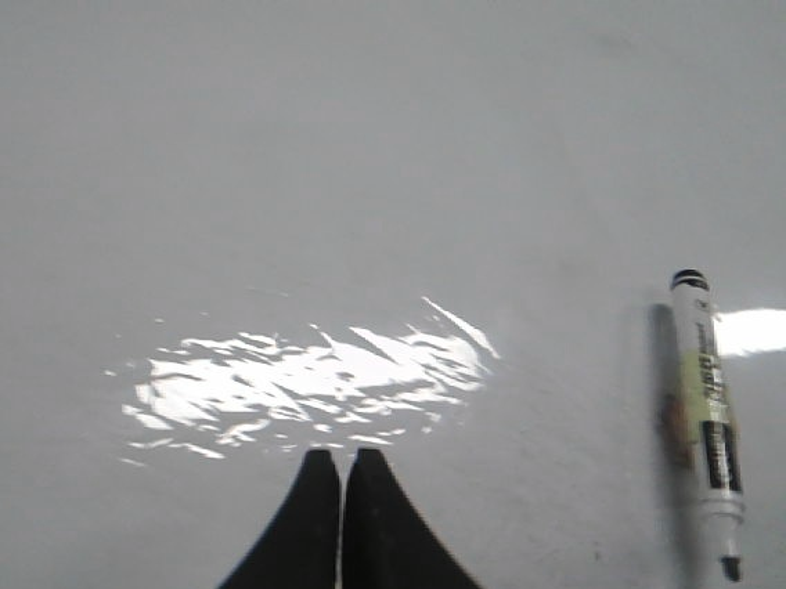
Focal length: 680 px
The true length of the whiteboard marker, not its pixel size, is 12.9 cm.
The depth of the whiteboard marker is 27.8 cm.
